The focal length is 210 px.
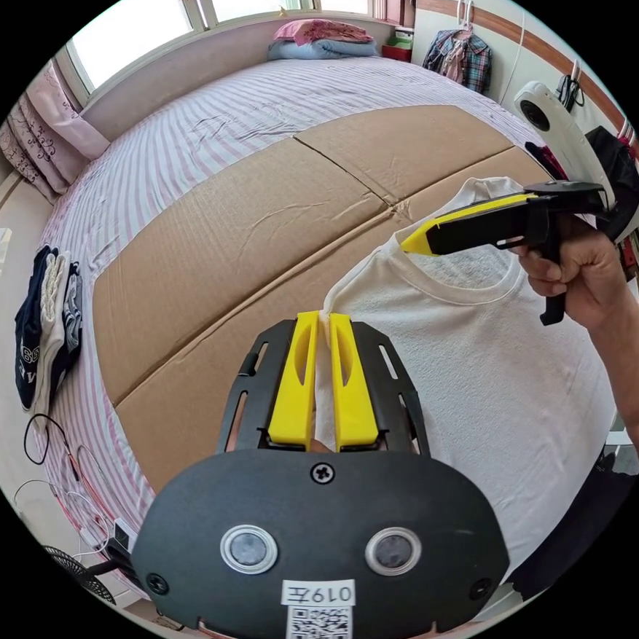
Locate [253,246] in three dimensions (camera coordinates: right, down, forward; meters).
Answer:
(-0.103, -0.114, 0.301)

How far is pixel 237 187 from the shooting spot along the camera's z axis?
13.33 inches

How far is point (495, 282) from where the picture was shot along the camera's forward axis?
0.257 m

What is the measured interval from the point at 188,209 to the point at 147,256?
0.129m

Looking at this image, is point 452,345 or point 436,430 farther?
point 452,345

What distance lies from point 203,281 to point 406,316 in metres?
0.306

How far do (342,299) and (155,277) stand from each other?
34.1 cm

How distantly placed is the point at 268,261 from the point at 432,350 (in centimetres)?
26.2

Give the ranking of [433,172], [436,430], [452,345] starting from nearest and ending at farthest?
[436,430] < [452,345] < [433,172]

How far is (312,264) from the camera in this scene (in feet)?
0.946

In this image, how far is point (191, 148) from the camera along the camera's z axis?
46.5 centimetres

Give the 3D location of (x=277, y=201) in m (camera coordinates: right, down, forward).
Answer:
(-0.074, -0.208, 0.321)

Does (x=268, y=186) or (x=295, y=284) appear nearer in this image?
(x=295, y=284)

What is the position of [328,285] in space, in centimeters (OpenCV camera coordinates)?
(1.3, -4.6, 28.0)

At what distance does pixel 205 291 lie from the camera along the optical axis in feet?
0.947

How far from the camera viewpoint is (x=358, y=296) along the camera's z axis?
0.263m

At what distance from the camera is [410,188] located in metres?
0.319

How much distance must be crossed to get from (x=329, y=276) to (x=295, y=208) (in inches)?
5.61

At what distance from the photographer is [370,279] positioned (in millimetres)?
262

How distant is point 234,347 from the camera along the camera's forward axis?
0.267 metres

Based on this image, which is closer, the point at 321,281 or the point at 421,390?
the point at 421,390

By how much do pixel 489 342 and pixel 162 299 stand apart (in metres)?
0.526

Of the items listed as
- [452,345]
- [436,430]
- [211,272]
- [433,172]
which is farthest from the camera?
[433,172]
